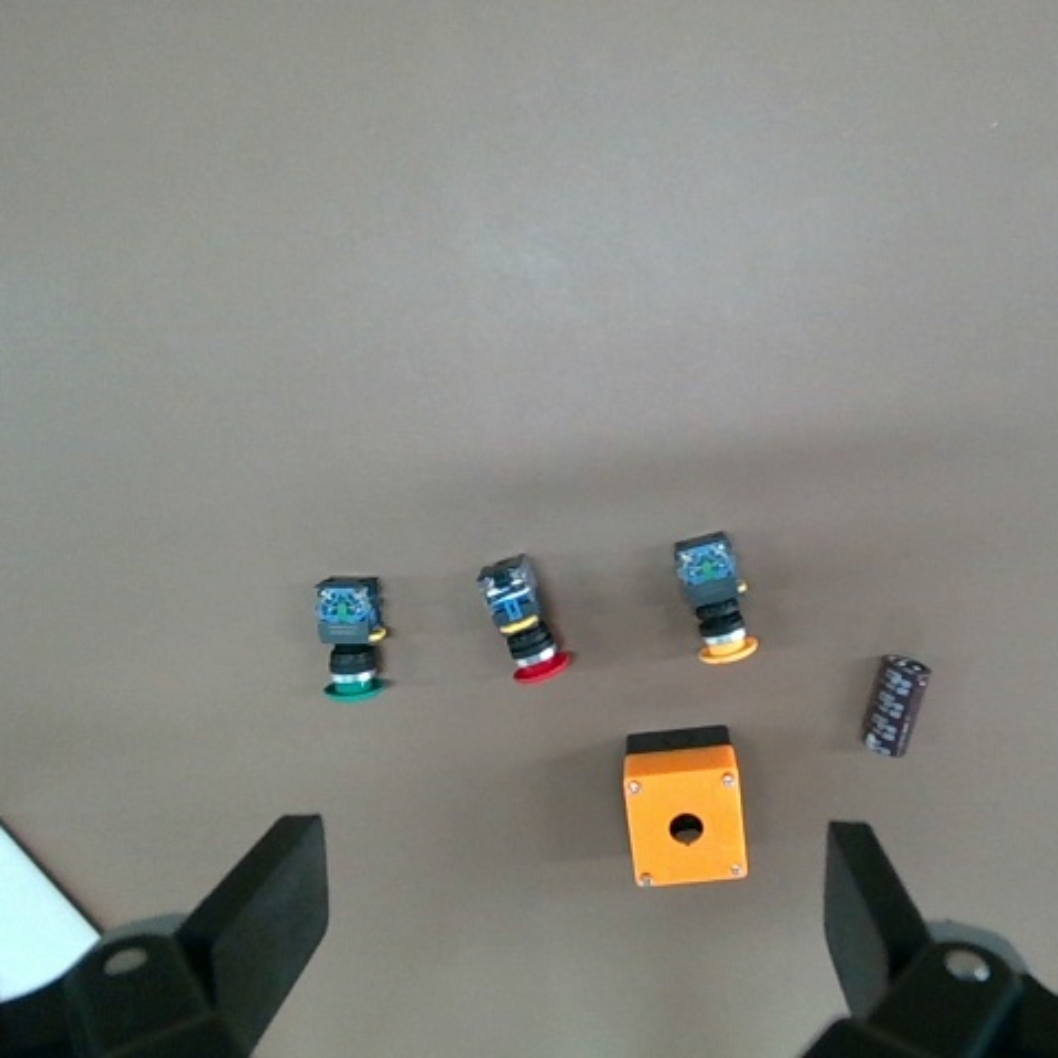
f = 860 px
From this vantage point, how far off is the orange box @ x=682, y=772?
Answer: 53.2 centimetres
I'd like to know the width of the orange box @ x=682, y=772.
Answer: 7.2 centimetres
